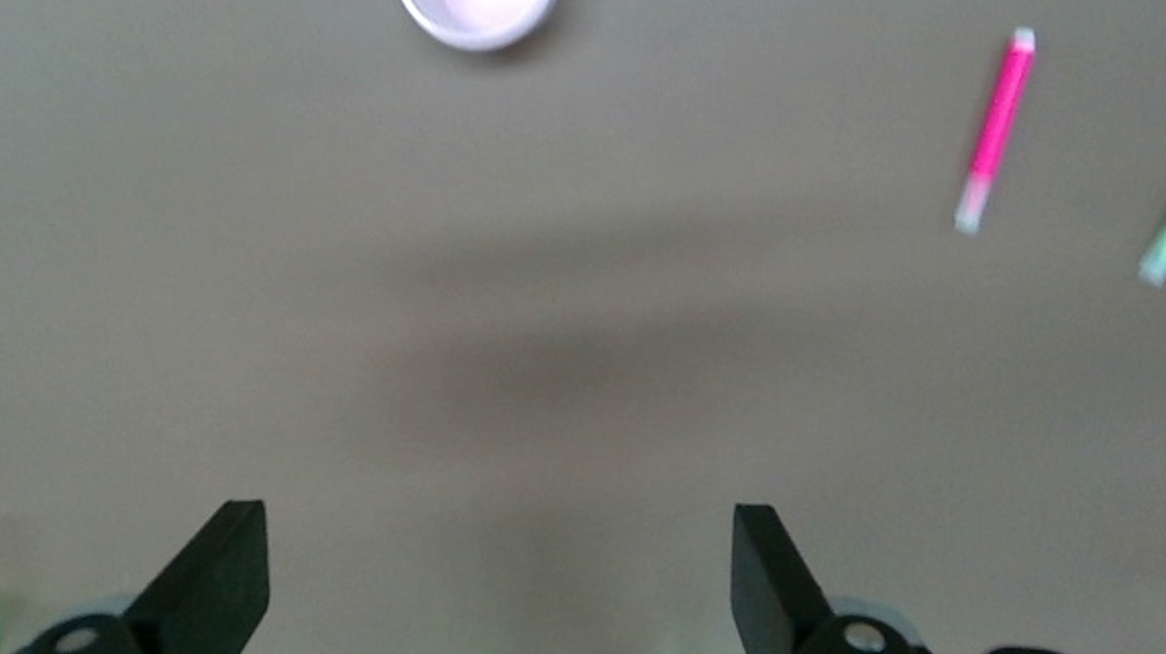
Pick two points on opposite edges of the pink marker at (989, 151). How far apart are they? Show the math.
True span ≈ 13.7 cm
Opposite edges: (964, 230), (1028, 29)
Apparent span = √((1028 − 964)² + (230 − 29)²) = 211 px
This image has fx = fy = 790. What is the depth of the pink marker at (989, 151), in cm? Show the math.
Distance from the camera = focal length × true span ÷ apparent span = 790 × 13.7 ÷ 211 = 51.3 cm
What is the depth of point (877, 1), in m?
0.51
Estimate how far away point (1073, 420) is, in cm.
57.5
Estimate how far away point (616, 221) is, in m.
0.55
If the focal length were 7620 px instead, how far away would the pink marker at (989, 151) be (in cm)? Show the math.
Distance from the camera = focal length × true span ÷ apparent span = 7620 × 13.7 ÷ 211 = 494.8 cm
